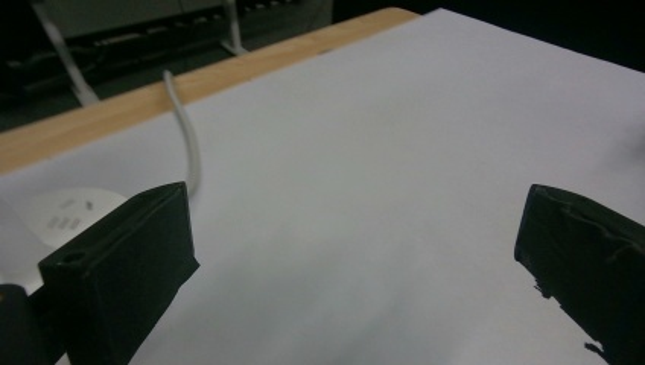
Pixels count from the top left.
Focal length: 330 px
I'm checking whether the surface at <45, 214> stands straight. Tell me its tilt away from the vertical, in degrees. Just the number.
89
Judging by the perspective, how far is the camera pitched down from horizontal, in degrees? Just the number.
46
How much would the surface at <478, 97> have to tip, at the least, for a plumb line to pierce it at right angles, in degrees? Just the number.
0
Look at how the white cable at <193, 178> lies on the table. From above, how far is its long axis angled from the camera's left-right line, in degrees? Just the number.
66
